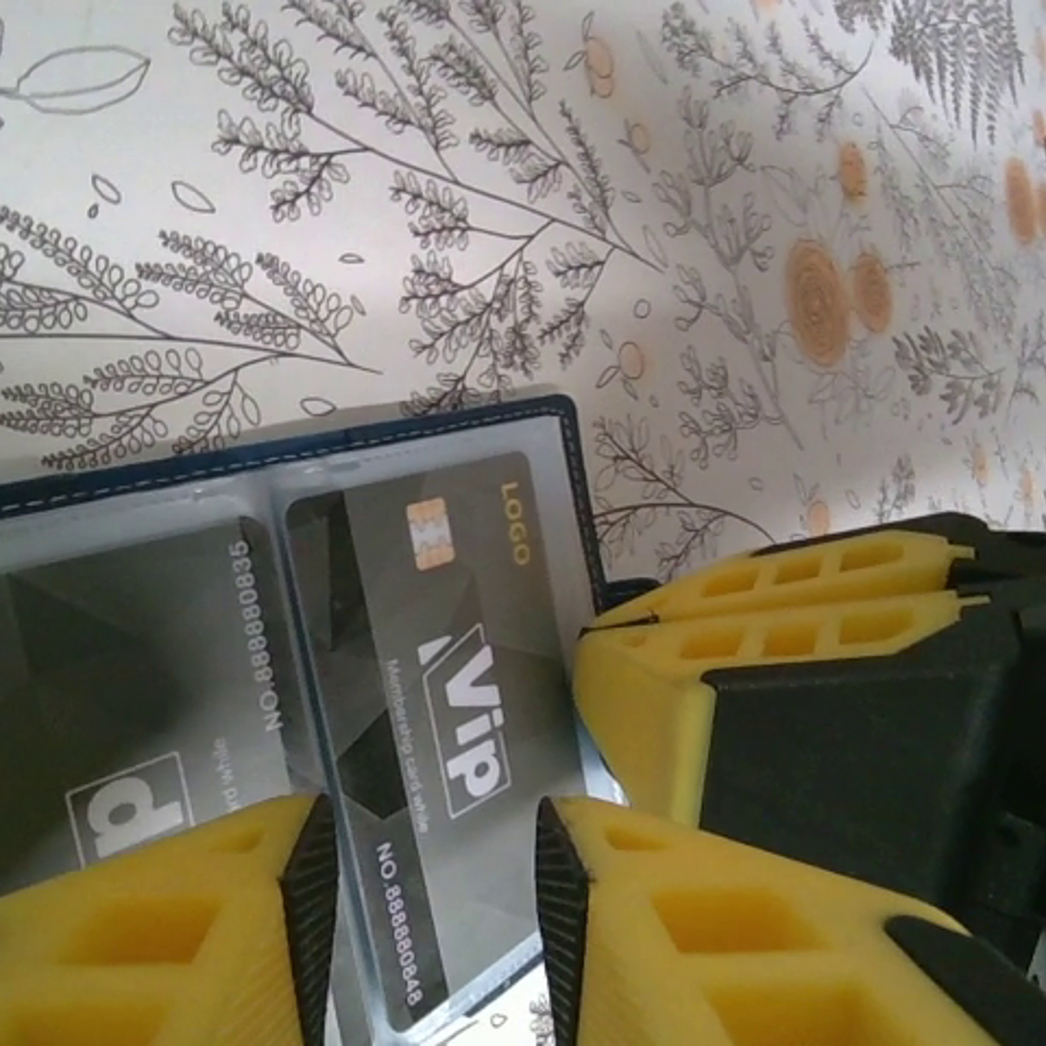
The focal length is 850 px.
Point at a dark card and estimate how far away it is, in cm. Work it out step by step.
Pixel: (426, 598)
Edges: (405, 478), (492, 965)
Apparent size = sqrt((492 - 405)^2 + (965 - 478)^2) = 495 px
Actual size: about 8.6 cm
Distance from the camera = focal length * actual size / apparent size = 850 * 8.6 / 495 = 14.8 cm
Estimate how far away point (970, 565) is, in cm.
12.7
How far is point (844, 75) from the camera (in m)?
0.274
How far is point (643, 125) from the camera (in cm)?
20.3
